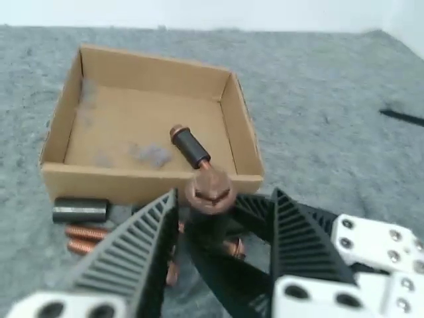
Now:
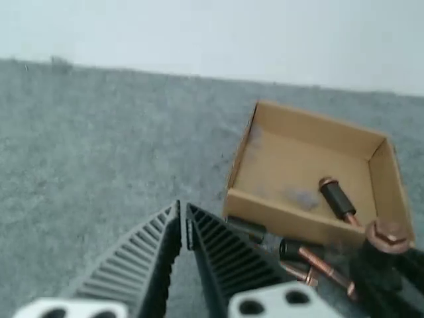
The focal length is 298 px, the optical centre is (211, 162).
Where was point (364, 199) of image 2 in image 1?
[220, 141]
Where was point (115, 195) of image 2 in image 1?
out of view
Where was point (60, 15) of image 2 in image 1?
out of view
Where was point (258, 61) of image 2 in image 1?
[85, 2]
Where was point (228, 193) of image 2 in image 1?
[43, 170]
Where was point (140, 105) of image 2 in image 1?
out of view
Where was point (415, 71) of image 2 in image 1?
[254, 5]
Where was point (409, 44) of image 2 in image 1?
out of view
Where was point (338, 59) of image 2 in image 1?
out of view
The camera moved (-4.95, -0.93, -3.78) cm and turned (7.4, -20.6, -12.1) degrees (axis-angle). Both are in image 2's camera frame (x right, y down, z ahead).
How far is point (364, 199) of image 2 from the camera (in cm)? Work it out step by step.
In image 1: (220, 141)
Lens distortion: small
With the camera's turn undone = (220, 141) rotated by (-7.4, 20.6, 12.1) degrees = (333, 194)
Shift in x = 333 − 364 = -31 px
Pixels from centre = 333 − 211 = 122 px
Depth = (focal length × move right − pixels from centre × move ahead) ÷ shift = (298 × (-4.95) − 122 × (-3.78)) ÷ (-31) = (-1475.1 − (-461.16)) ÷ (-31) = -1013.94 ÷ (-31) = 32.7 cm
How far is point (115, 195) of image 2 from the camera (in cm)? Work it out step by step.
In image 1: out of view, so can't triangulate
Estimated depth ≈ 29.7 cm
